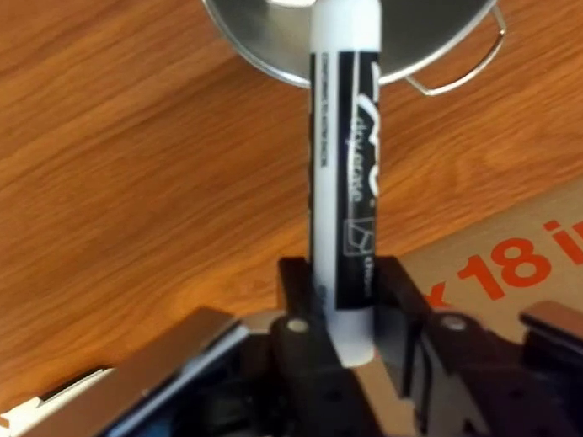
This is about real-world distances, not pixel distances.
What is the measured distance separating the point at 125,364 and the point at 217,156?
0.178 metres

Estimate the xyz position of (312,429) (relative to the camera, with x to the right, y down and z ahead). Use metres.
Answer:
(0.003, 0.031, 0.090)

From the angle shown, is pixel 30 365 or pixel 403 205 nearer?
pixel 403 205

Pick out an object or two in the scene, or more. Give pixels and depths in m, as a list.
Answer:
- dry-erase marker (345, 177): 0.153 m
- metal pot (254, 12): 0.220 m

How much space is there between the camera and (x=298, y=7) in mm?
235

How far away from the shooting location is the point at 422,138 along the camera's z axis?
29.7 centimetres

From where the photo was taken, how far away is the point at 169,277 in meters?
0.322

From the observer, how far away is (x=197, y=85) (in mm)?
258

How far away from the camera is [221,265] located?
0.324 m

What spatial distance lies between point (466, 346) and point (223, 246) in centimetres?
20.2

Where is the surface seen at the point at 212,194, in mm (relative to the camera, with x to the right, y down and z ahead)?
(-38, -12, 294)

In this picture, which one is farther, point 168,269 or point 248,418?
point 168,269

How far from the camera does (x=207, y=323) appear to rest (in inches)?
5.06

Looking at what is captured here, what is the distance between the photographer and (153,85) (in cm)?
25.4

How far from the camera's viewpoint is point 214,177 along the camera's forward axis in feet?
0.945

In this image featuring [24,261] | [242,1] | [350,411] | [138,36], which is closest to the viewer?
[350,411]

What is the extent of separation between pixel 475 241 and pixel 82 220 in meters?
0.205

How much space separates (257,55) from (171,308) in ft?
0.610
